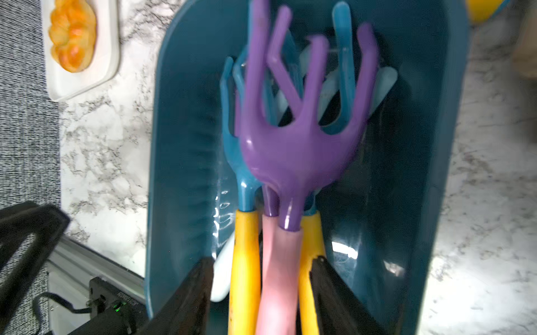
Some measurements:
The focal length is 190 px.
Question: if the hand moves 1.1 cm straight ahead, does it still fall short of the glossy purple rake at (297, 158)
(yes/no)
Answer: Yes

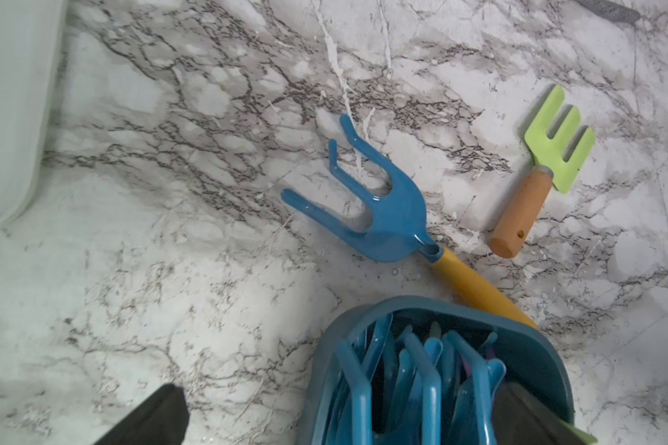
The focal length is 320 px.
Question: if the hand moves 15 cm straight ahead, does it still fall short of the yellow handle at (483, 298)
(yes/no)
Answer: No

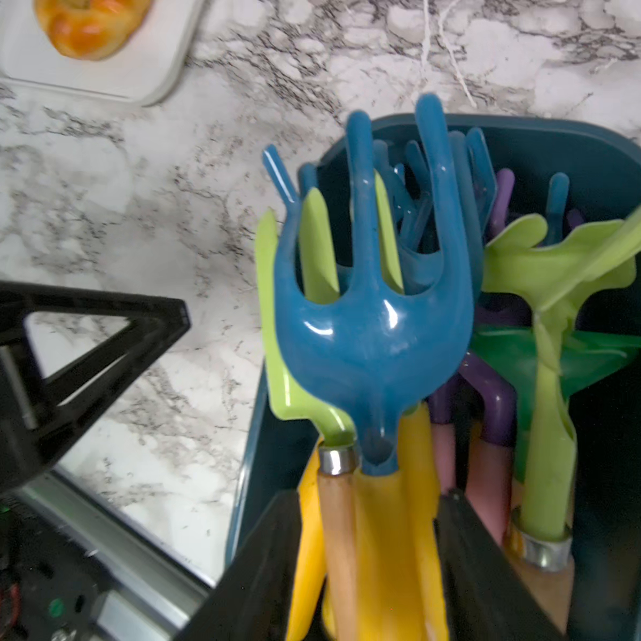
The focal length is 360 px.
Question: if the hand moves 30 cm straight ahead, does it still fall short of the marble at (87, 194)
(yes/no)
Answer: No

